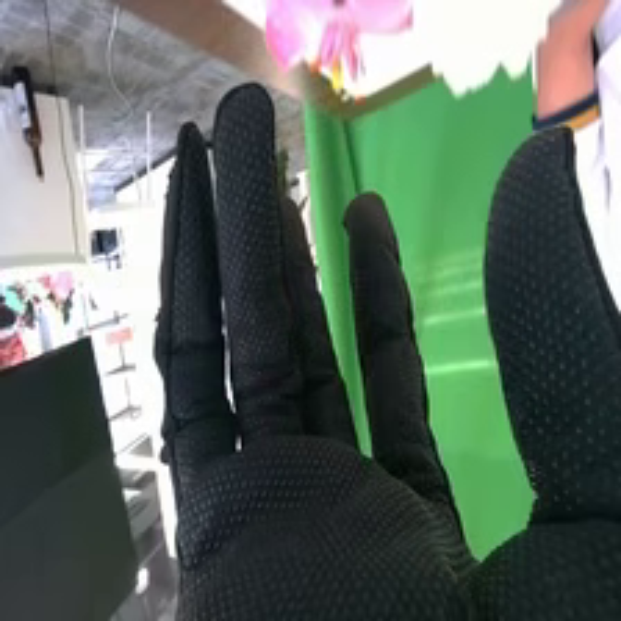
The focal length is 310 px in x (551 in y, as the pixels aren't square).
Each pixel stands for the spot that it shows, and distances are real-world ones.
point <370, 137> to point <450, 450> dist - 30.4 inches
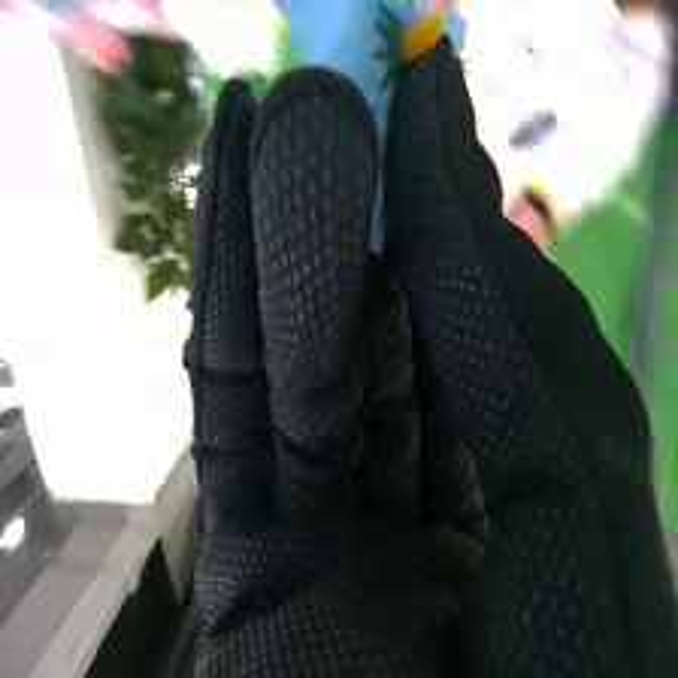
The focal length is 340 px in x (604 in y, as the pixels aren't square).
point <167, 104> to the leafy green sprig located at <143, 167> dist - 10.0 inches
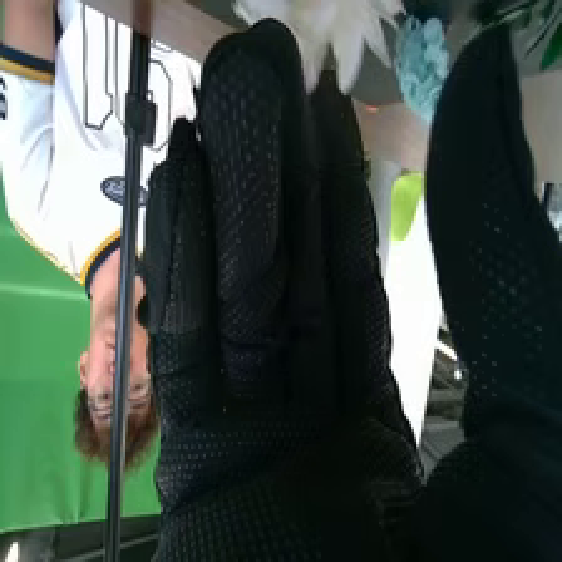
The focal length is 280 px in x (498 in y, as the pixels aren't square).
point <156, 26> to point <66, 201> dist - 19.9 inches
